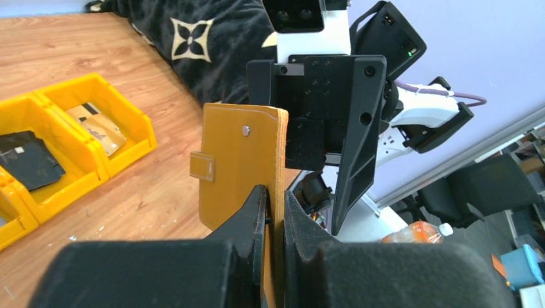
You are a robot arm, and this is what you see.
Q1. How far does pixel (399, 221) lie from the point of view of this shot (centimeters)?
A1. 100.6 centimeters

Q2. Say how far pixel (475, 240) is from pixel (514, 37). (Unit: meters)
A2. 3.444 meters

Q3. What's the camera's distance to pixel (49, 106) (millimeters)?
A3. 452 millimeters

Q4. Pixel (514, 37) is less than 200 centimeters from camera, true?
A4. Yep

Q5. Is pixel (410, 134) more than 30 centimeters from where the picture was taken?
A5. Yep

